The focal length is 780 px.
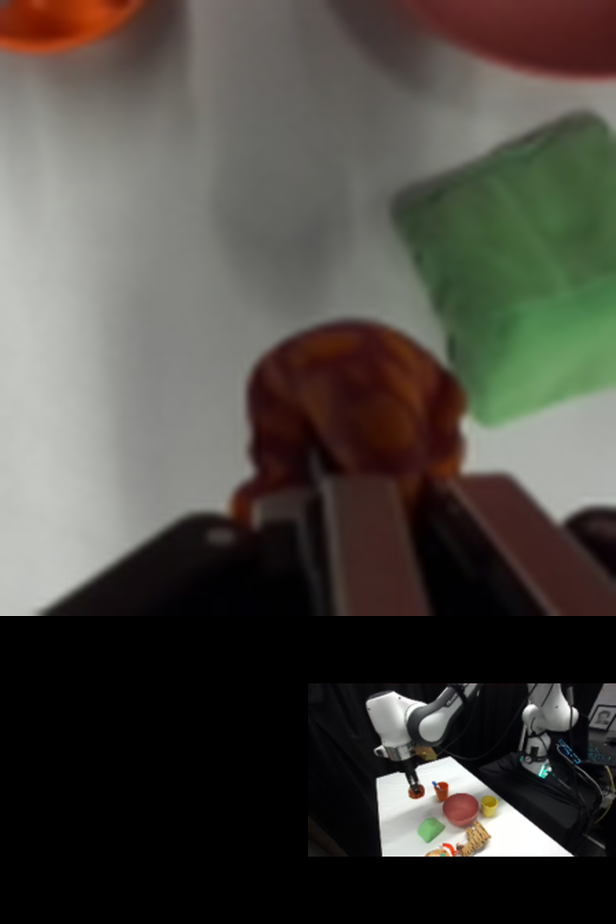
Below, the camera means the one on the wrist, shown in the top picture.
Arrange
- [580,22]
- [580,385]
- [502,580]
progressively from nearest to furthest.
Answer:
[502,580]
[580,22]
[580,385]

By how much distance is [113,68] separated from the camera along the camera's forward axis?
0.291 m

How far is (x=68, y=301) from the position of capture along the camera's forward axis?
307 millimetres

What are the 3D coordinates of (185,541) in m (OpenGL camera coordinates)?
(-0.017, -0.033, -0.106)

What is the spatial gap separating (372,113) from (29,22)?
128 millimetres

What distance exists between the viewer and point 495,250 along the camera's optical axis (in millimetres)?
294

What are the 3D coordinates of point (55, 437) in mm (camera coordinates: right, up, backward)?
(-107, -55, -318)

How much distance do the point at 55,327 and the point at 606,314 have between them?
0.674ft

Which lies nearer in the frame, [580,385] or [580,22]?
[580,22]

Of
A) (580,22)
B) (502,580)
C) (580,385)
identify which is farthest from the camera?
(580,385)

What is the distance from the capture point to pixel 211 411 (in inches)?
12.72

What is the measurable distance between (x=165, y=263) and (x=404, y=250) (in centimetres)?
9.4

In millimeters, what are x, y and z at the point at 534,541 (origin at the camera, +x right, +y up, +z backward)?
(29, -30, -104)

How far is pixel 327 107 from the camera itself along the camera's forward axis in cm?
30.3

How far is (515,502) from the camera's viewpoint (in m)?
0.115

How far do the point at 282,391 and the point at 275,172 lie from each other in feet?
0.556

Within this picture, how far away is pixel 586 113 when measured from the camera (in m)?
0.312

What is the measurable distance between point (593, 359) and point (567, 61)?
0.106 m

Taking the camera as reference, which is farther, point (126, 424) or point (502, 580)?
point (126, 424)

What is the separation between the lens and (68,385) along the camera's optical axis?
1.032ft

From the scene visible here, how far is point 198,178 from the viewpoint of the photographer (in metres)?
0.303

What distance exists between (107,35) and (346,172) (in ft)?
0.338

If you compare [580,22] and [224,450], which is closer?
[580,22]
